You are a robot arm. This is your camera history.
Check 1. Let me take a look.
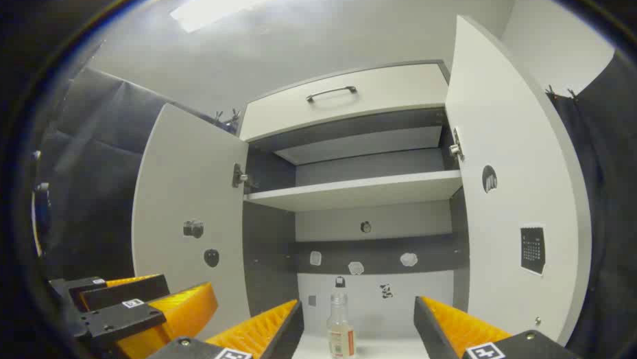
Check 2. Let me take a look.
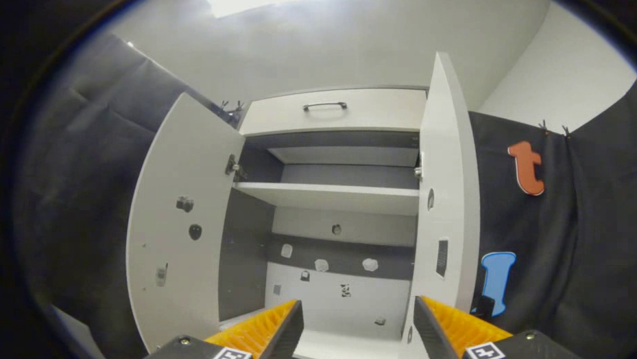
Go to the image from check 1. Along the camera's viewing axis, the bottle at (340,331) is forty centimetres out.
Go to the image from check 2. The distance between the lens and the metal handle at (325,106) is fifty-five centimetres.
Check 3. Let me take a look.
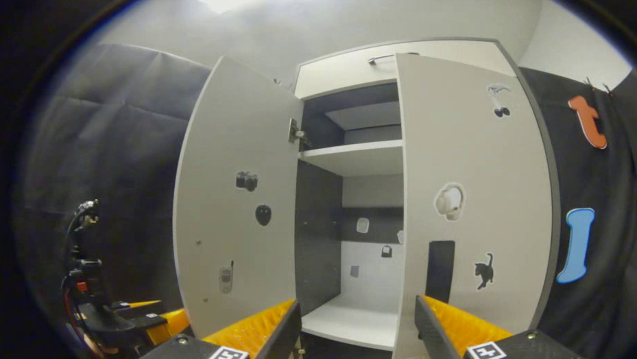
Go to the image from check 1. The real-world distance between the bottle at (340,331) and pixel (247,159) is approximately fifty-three centimetres.
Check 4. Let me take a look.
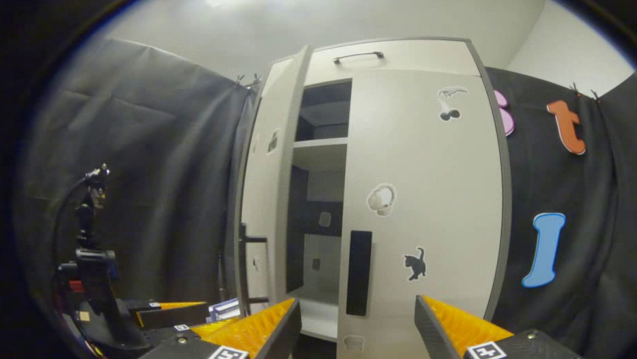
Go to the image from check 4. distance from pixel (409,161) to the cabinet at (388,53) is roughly thirty-two centimetres
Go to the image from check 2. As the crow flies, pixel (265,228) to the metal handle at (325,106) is fifty centimetres.
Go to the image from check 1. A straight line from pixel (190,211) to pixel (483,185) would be forty-seven centimetres long.
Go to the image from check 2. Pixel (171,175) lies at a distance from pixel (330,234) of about fifty-six centimetres.
